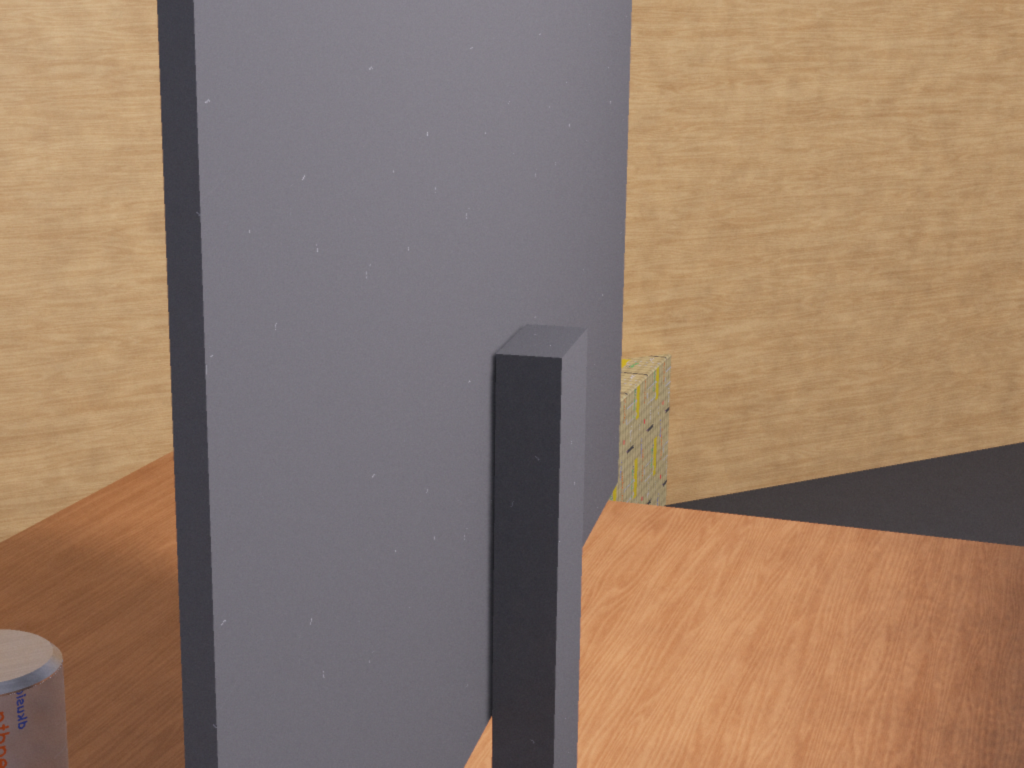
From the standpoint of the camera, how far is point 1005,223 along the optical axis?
14.228 feet

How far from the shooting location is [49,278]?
3.14 metres

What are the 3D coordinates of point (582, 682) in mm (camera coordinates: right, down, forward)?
(42, 180, 1028)

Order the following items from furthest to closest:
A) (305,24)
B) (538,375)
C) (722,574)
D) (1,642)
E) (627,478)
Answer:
1. (627,478)
2. (722,574)
3. (1,642)
4. (538,375)
5. (305,24)

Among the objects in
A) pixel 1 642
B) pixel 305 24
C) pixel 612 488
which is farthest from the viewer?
pixel 612 488

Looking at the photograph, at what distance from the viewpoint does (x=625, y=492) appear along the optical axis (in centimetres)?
358.4

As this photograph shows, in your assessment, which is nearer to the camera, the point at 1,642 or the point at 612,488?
the point at 1,642

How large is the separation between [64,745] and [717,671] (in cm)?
42.0

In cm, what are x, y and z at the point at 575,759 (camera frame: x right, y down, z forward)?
(2.7, 15.9, 72.4)

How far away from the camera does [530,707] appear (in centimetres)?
66.7

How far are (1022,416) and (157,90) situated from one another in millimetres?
2506

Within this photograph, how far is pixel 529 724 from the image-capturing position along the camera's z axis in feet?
2.19

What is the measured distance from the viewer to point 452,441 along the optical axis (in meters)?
0.58

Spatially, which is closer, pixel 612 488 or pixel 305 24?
pixel 305 24

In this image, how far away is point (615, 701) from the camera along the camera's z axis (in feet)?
3.29

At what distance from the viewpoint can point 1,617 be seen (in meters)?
1.12

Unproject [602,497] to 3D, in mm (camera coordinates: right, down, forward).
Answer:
(49, 62, 929)

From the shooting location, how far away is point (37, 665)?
772mm

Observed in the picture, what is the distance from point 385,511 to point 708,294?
3.45m

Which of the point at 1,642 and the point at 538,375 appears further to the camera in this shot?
the point at 1,642

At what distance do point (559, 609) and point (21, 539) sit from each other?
2.347 feet

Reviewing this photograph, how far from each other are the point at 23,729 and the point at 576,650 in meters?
0.25

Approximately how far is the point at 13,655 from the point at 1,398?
8.098ft
